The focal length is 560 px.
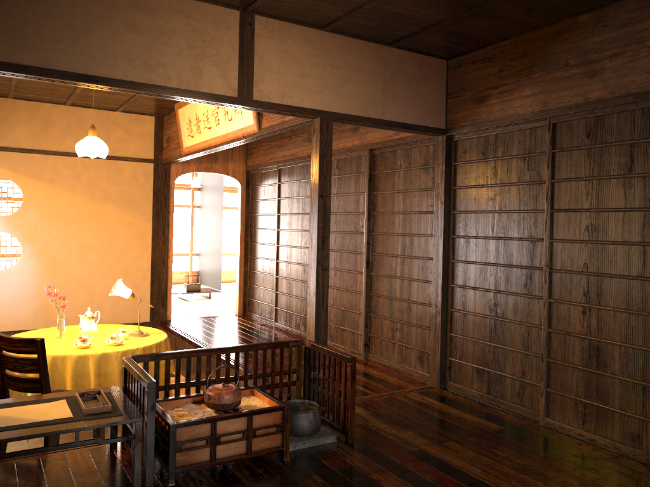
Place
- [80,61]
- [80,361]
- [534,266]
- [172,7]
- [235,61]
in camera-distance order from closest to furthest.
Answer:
1. [80,61]
2. [172,7]
3. [235,61]
4. [534,266]
5. [80,361]

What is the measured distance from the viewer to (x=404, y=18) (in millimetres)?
3617

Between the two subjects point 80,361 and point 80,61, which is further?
point 80,361

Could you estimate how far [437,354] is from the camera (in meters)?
4.46

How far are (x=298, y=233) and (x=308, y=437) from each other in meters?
3.46

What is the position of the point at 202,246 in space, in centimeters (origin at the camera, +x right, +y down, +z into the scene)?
(-252, 39, 1157)

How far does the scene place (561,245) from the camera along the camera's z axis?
3565 millimetres

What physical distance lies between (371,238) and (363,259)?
0.22 m

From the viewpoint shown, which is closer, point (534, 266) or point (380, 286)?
point (534, 266)

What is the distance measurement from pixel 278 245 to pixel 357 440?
3.80 meters

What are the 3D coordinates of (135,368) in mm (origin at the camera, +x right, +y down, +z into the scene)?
(-977, 727, 2903)

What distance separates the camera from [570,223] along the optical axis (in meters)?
3.51

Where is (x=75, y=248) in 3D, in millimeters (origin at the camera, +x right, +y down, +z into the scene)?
(-2937, 256, 6632)

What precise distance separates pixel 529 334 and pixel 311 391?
1.52 meters

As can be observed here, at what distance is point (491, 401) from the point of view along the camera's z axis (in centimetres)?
405

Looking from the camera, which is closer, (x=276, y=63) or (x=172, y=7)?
(x=172, y=7)

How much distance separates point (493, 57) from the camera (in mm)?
4047

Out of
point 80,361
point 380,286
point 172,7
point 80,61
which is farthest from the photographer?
point 380,286

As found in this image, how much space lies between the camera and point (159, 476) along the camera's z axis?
2.78 metres

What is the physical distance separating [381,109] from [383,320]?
2.03 m

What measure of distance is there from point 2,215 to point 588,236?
53.0 feet

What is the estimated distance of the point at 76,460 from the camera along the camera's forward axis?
2942 millimetres

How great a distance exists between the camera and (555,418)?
3.58m
